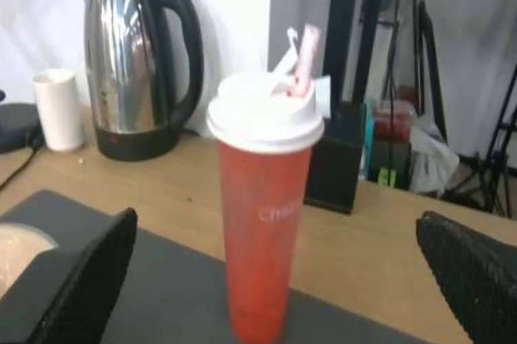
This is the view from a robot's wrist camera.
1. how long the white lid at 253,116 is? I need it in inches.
Roughly 3.4 inches.
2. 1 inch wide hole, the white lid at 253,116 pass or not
no
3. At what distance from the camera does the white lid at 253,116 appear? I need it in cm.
23.6 centimeters.
